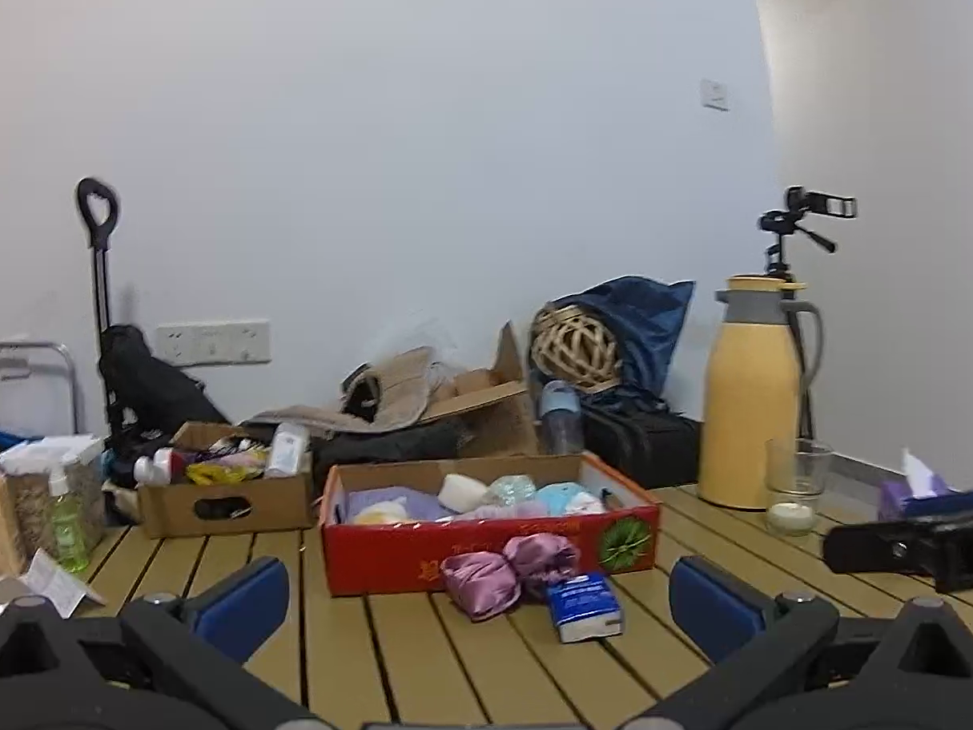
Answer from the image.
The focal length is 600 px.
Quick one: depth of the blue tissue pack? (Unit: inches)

Roughly 18.6 inches.

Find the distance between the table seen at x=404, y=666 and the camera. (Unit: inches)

16.6 inches.

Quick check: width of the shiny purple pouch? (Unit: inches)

2.5 inches, roughly.

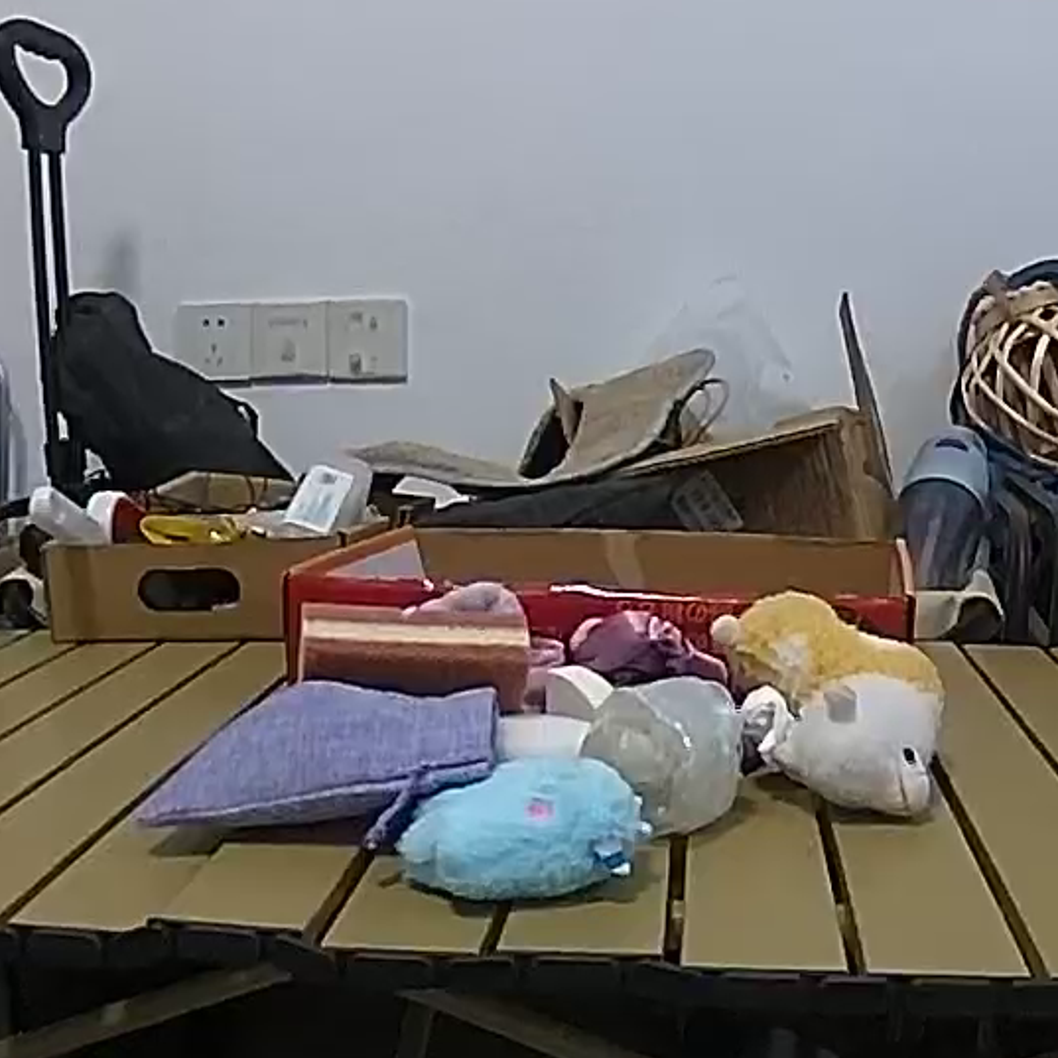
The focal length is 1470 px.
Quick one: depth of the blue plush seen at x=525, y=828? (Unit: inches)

Roughly 20.1 inches.

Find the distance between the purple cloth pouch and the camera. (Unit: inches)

22.1 inches.

